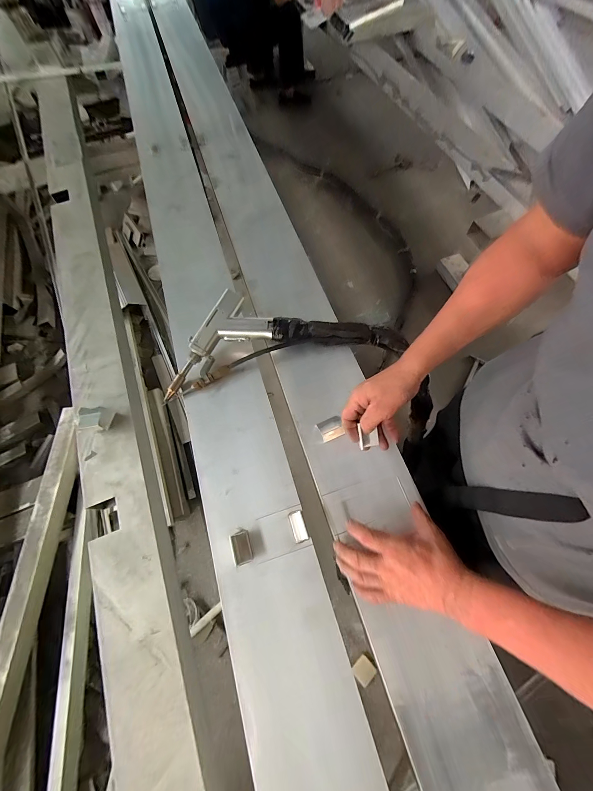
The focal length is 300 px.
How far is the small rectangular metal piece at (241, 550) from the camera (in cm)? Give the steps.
Edge pixels: (238, 530), (245, 564)
Real size ≈ 5.2 cm
Size in the image = √((245 − 238)² + (564 − 530)²) = 35 px
Depth = focal length × real size ÷ size in the image = 300 × 5.2 ÷ 35 = 44.6 cm
